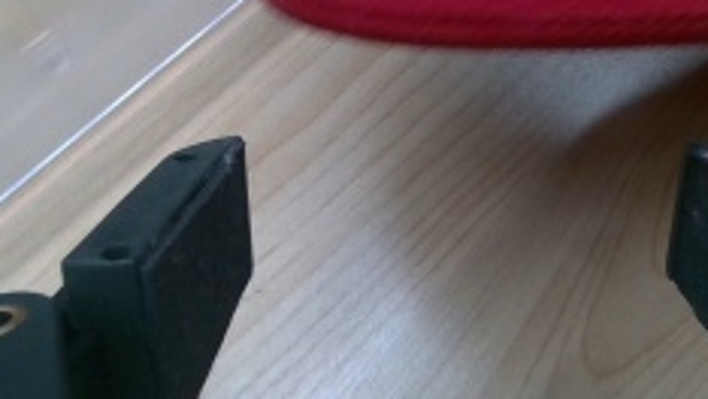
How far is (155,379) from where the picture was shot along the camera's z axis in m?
0.075

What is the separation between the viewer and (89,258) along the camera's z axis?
7.1 cm

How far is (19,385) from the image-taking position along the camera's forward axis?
5.9cm

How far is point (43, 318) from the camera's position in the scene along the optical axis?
68 millimetres

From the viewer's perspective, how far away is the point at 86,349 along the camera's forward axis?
0.072 meters

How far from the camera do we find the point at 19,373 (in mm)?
61
